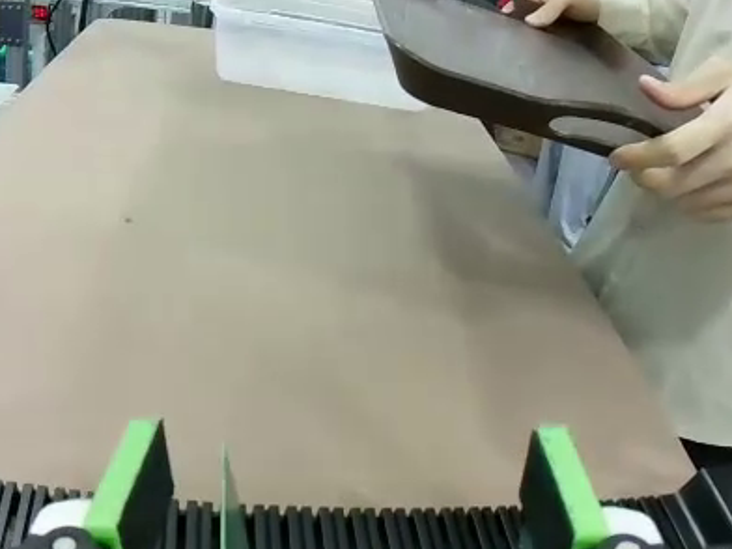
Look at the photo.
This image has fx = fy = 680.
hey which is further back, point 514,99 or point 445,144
Point 445,144.
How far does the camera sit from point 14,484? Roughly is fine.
273 millimetres.
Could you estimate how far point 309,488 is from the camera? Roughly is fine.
344 millimetres.
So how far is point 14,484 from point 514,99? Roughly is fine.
326 millimetres.
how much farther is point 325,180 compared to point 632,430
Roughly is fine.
213 millimetres.
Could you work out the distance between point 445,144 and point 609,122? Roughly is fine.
441 millimetres.
